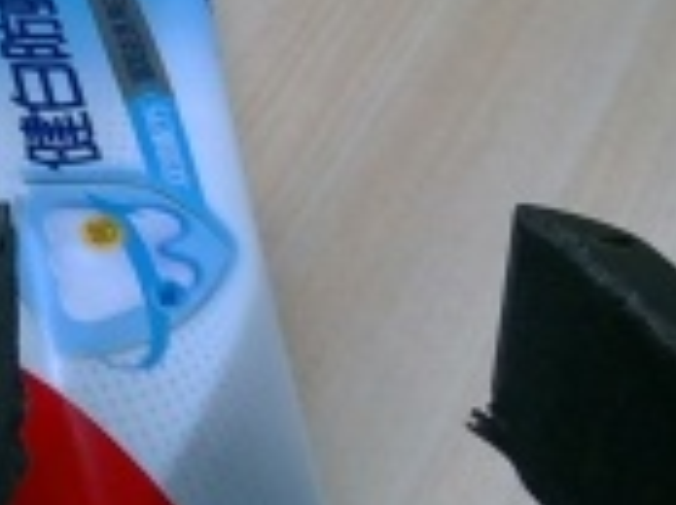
- distance from camera to the toothpaste tube near 128,235, in inches? A rough figure will do.
= 5
- i need the depth for the spot at pixel 420,434
I need it in inches. A rough figure will do.
= 6
- Estimate the distance between the camera and the spot at pixel 464,410. I need it in inches. A rough figure will do.
= 7
- So is the spot at pixel 654,162 further from the camera than 20 inches, would you say?
= Nope
- From where this photo was taken, how far away is the spot at pixel 279,250, in inches? A rough figure will do.
= 7
- I need to know if the spot at pixel 415,80 is closer than 14 inches to the camera.
= Yep
- Distance of the spot at pixel 469,75 from the lens, in inches? A rough figure will do.
= 7
